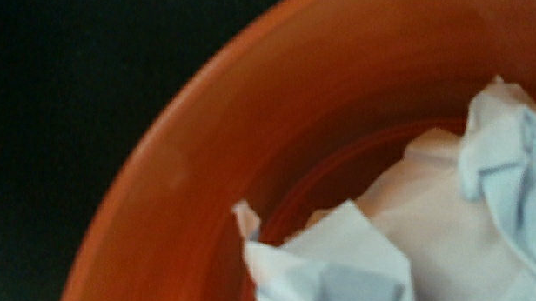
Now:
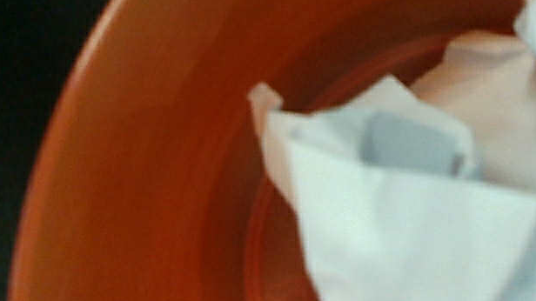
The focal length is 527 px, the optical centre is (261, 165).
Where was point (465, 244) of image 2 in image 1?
out of view
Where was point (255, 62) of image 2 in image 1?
[238, 171]
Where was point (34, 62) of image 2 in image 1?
[44, 158]
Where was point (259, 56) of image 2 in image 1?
[242, 166]
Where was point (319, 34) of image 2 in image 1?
[295, 137]
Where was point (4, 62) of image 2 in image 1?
[17, 159]
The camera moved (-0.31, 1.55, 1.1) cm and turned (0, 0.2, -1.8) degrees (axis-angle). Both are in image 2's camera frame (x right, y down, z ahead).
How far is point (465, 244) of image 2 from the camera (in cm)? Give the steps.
Match in image 1: out of view, so can't triangulate
Depth by eye ≈ 4.0 cm
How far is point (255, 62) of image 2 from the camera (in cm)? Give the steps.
Match in image 1: (238, 171)
Lens distortion: small
Without the rotation = (238, 171) rotated by (0, -0.2, 1.8) degrees = (236, 170)
Disparity in y = 170 - 62 = 108 px
Pixels from centre = 170 - 165 = 5 px
Depth = (focal length * move down - pixels from centre * move ahead) / disparity = (527 * 1.55 - 5 * 1.1) / 108 = (816.85 - 5.5) / 108 = 811.35 / 108 = 7.5 cm
